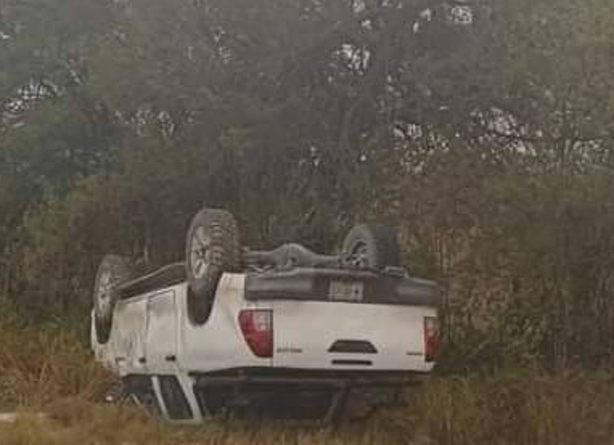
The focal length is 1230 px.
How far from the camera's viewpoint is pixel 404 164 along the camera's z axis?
11506 millimetres

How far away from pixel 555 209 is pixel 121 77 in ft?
17.5

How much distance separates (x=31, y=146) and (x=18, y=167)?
1.94 ft

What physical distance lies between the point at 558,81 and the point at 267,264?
285 centimetres

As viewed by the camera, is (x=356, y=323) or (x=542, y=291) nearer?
(x=356, y=323)

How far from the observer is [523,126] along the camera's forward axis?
10821 millimetres

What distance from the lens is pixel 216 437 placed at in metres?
8.16

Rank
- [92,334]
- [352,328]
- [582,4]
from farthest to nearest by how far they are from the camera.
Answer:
1. [92,334]
2. [582,4]
3. [352,328]

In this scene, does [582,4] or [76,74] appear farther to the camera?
[76,74]

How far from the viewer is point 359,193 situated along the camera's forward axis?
11.8m

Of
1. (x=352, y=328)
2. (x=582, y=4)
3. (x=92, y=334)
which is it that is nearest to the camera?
(x=352, y=328)

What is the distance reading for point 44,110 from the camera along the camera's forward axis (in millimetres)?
15159

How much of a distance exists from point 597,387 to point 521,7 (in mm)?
3550

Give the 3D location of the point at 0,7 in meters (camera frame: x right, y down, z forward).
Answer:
(-4.26, -3.00, 16.75)

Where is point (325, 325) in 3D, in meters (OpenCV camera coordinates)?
(0.12, 0.66, 7.89)

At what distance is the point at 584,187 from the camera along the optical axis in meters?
9.54

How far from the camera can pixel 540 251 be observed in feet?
32.4

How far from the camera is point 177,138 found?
42.8ft

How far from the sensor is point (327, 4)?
11977mm

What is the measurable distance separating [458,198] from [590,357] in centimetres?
169

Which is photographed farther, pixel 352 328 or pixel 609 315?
pixel 609 315

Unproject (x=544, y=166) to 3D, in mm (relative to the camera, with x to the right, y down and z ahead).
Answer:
(1939, -464, 10168)

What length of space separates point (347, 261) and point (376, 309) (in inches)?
29.9
